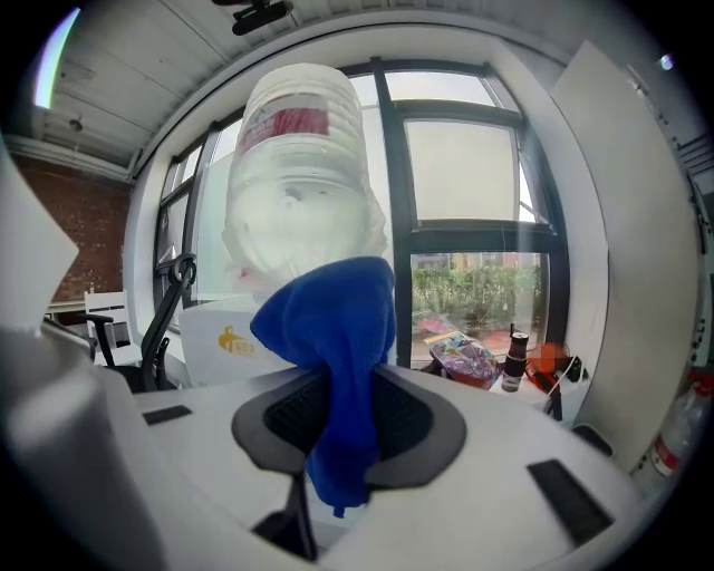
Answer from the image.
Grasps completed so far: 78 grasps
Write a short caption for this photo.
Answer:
A robot gripper holds up a piece of fabric in a bright room with large windows.
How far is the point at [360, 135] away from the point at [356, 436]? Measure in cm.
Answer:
The estimated distance from the point at [356, 436] to the point at [360, 135] is 37.9 cm.
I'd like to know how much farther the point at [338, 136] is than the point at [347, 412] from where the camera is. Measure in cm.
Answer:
Seen from the camera, the point at [338, 136] lies further off than the point at [347, 412] by about 10.6 cm.
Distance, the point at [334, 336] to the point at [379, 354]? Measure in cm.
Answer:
The distance separating the point at [334, 336] and the point at [379, 354] is roughly 2.9 cm.
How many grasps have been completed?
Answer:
78 grasps have been completed so far.
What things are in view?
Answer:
In view are a blue cloth, a black gripper, large clear plastic bottles, a white box, a white chair, a dark bottle and tall windows.
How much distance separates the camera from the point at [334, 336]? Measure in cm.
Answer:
The point at [334, 336] sits 9.7 cm from the camera.
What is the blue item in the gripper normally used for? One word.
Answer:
Cleaning
